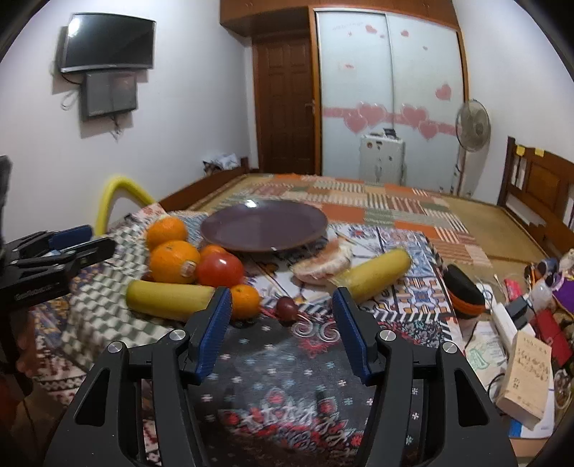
<question>The red tomato seen at [220, 268] — depth?</question>
<answer>20.5 cm</answer>
<question>The dark red grape seen at [286, 306] — depth?</question>
<answer>19.0 cm</answer>
<question>The empty purple plate seen at [264, 224] — depth?</question>
<answer>35.6 cm</answer>
<question>The peeled pomelo segment seen at [322, 260] — depth?</question>
<answer>24.2 cm</answer>
